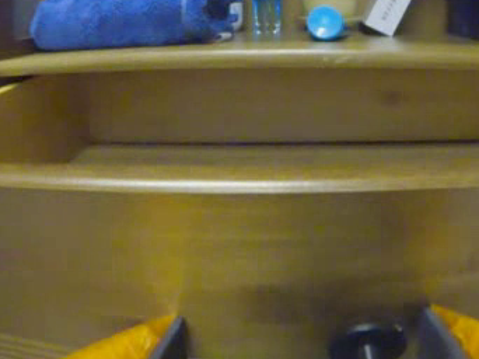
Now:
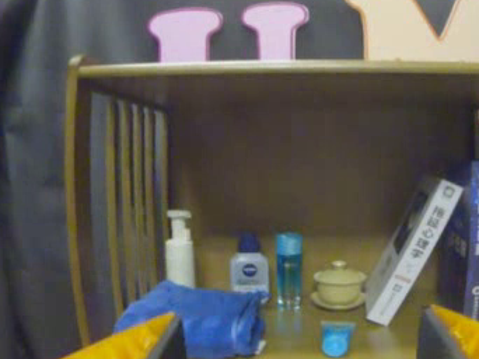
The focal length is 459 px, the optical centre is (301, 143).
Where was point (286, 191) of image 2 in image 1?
out of view
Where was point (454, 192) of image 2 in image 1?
out of view
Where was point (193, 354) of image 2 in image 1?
[125, 40]
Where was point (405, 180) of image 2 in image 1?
out of view
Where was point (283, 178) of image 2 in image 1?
out of view
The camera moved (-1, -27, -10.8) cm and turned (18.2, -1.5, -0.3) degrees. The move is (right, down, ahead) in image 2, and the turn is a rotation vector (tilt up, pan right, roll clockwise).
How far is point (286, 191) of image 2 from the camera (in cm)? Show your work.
Same point in image 1: out of view, so can't triangulate
Depth ≈ 78.7 cm
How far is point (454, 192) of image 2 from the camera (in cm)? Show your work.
Same point in image 1: out of view, so can't triangulate
Depth ≈ 60.3 cm
